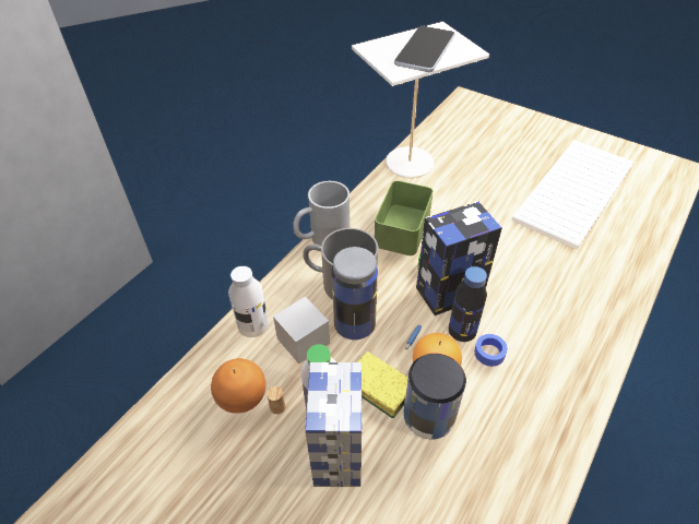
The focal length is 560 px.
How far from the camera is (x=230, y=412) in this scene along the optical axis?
77.5 centimetres

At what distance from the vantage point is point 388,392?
796 mm

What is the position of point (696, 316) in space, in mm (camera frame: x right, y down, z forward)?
(1268, 198, 2043)

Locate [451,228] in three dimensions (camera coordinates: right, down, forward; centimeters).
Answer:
(14.9, -4.9, 81.7)

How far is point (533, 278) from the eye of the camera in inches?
38.14

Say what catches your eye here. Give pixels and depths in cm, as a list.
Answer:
- mug (324, 215): 95.6 cm
- phone (425, 48): 98.5 cm
- can (434, 395): 69.8 cm

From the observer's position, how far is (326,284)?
93.1cm

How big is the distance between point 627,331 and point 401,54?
1.956 ft

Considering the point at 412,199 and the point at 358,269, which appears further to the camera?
the point at 412,199

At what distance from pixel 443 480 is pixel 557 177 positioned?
671 millimetres

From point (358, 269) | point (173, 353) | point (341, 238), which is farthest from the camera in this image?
point (173, 353)

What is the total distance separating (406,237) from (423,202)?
0.12m

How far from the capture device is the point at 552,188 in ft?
3.64

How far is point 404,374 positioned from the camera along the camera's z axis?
84.3cm

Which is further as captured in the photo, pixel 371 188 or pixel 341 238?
pixel 371 188

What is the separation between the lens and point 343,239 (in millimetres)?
943

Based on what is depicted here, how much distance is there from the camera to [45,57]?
1.54 metres

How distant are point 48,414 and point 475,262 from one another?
158.0 centimetres
